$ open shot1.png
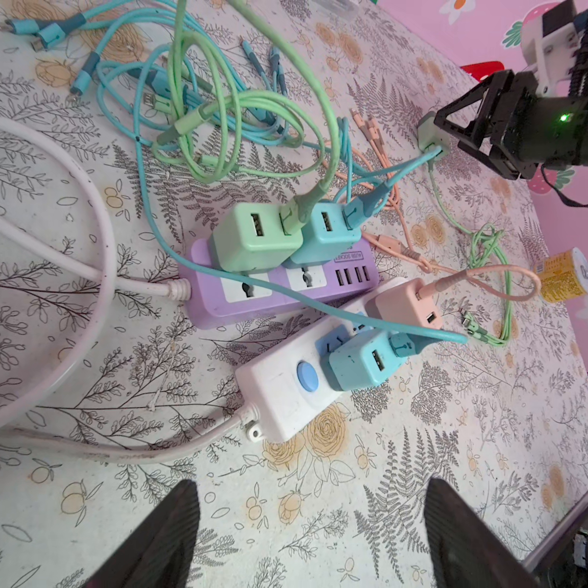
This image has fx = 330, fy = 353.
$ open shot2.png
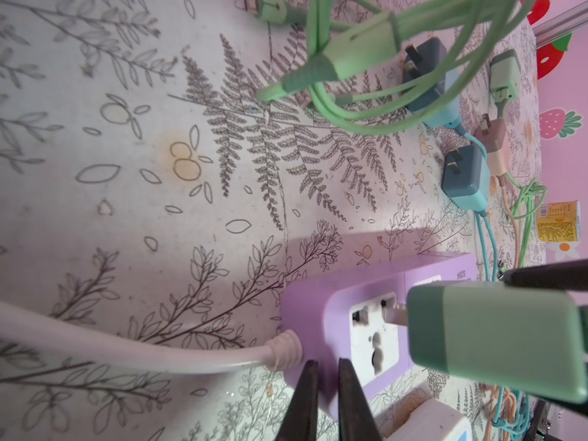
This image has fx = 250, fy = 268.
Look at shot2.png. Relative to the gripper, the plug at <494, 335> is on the right.
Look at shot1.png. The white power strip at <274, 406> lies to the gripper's left.
